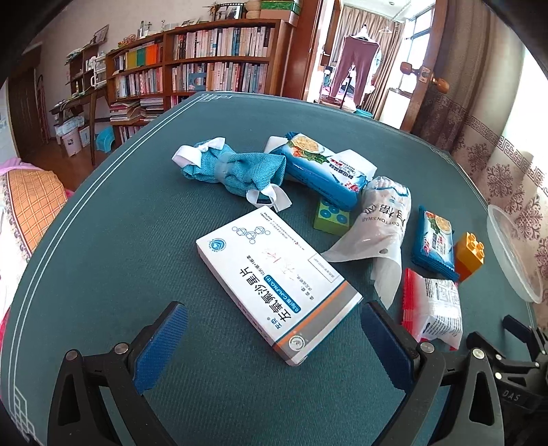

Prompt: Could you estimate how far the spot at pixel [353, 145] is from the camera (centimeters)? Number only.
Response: 31.4

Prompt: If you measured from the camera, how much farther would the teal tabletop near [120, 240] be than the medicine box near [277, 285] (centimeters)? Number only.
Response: 2.4

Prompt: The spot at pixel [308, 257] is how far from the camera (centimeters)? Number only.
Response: 13.9

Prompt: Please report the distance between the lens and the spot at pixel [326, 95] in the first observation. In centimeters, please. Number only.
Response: 240.7

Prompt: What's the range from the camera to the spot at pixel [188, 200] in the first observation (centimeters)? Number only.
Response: 18.7

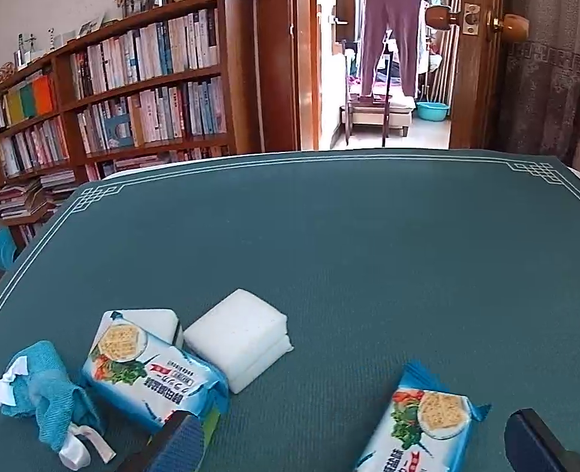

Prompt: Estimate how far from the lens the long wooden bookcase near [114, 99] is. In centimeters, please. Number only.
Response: 131.4

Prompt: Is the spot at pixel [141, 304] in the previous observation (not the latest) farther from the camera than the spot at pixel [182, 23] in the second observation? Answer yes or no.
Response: No.

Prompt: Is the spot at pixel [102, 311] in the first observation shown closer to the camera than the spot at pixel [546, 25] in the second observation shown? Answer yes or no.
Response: Yes.

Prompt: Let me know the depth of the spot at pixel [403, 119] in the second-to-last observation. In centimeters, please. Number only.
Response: 51.3

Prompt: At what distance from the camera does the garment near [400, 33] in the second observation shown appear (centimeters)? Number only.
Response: 219.2

